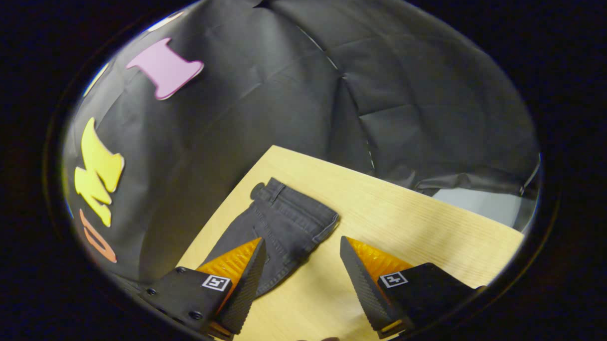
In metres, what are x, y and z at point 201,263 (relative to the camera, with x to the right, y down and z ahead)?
(-0.302, 0.309, 0.324)

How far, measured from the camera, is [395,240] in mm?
150

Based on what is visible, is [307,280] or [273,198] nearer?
[307,280]

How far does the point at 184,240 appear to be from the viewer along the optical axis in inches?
14.20

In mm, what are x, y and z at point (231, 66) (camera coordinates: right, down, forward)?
(-187, -313, 305)

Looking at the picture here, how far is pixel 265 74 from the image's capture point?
1.192ft

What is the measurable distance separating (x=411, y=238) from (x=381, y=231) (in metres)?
0.042

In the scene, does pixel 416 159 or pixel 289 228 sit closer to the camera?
pixel 289 228

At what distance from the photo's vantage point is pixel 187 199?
0.350m

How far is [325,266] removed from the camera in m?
0.176

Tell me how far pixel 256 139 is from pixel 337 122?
0.312 m

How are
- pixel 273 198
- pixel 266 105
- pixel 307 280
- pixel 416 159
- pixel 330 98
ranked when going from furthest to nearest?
pixel 416 159, pixel 330 98, pixel 266 105, pixel 273 198, pixel 307 280

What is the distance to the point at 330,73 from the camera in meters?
0.462

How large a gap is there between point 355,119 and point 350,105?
7.2 centimetres

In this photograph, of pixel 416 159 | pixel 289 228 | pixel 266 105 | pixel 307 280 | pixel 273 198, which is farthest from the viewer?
pixel 416 159

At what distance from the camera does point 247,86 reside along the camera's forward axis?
0.354 meters

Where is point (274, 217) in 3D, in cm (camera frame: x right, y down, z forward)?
(-5.5, 10.0, 28.4)

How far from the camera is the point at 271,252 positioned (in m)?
0.234

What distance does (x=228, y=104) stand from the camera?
13.62 inches

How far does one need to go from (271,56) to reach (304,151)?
0.373 metres

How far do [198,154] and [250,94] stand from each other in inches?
8.87

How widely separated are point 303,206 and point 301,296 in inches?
6.66

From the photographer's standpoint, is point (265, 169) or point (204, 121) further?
point (265, 169)
